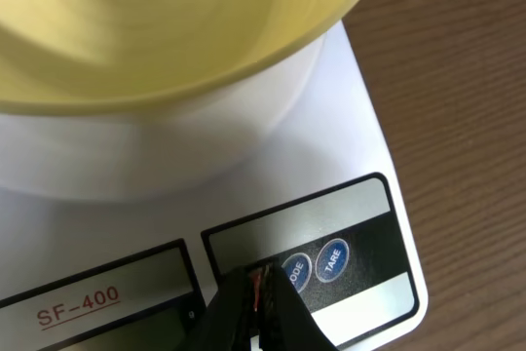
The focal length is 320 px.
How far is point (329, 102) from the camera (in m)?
0.112
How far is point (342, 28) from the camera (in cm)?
11.8
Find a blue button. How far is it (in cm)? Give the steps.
Location: (331, 262)
Edges: (321, 281), (342, 240)
Span in pixels = √((342 − 321)² + (281 − 240)²) = 46 px
Actual span ≈ 1.6 cm
Distance = focal length × actual span ÷ span in pixels = 320 × 1.6 ÷ 46 = 11.1 cm
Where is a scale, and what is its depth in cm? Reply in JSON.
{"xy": [128, 262], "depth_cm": 9.6}
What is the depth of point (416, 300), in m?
0.117
